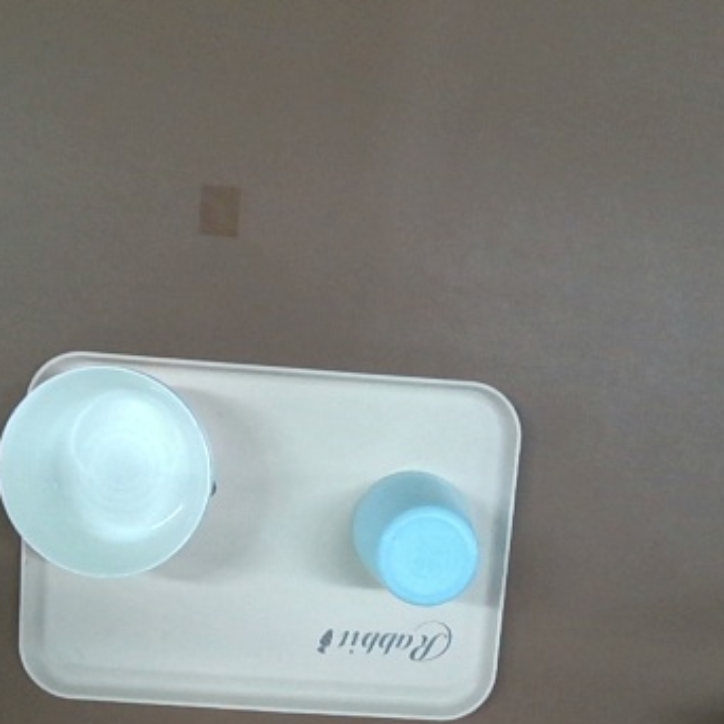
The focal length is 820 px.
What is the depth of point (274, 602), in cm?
52.9
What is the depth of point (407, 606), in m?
0.533
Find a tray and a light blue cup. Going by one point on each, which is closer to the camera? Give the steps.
Tray: pixel (265, 614), depth ≈ 53.0 cm
Light blue cup: pixel (415, 538), depth ≈ 43.6 cm
Compare the depths: 43.6 < 53.0
Closer: light blue cup
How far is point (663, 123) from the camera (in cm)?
49.6
